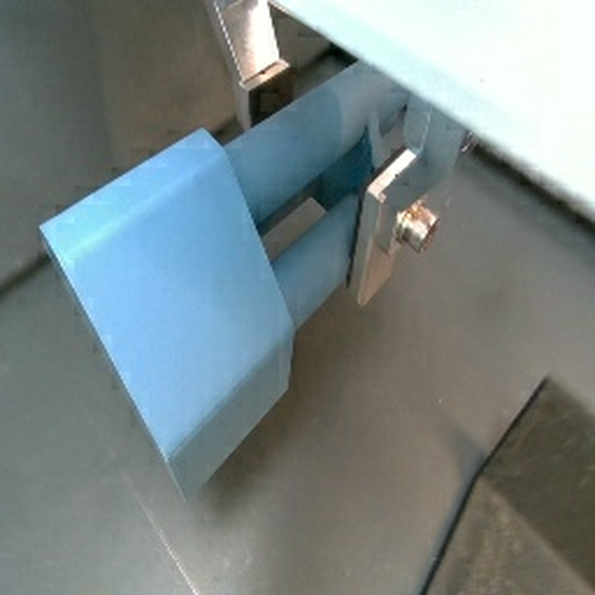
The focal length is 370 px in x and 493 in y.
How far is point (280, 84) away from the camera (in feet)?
0.516

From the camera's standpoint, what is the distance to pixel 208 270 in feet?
0.334

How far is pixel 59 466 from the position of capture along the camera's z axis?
0.151m

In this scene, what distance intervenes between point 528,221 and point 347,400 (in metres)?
0.152

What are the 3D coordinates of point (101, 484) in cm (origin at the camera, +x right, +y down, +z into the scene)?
(-7.8, 5.7, 14.8)

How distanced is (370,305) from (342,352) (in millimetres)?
27

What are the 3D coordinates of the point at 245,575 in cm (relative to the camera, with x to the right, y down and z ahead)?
(-1.7, 7.9, 13.7)

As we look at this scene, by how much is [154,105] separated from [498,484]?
22.7 cm

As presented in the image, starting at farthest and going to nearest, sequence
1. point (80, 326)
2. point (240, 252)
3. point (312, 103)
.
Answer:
1. point (80, 326)
2. point (312, 103)
3. point (240, 252)

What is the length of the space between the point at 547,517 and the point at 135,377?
15.4 centimetres

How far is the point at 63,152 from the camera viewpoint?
0.619ft

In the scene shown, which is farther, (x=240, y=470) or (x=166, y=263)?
(x=240, y=470)

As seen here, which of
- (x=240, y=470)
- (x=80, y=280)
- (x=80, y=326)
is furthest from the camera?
(x=80, y=326)

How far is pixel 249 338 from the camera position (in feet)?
0.358

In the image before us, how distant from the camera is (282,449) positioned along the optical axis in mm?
158

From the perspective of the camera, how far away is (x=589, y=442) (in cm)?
13.1

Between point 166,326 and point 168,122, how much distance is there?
6.08 inches

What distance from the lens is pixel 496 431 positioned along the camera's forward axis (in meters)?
0.166

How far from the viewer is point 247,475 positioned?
6.02 inches

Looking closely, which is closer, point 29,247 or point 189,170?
point 189,170

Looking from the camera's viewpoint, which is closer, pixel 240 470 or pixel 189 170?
pixel 189 170

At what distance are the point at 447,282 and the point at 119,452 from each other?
0.176 m

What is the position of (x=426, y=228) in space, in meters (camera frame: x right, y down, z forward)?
(0.044, -0.017, 0.118)
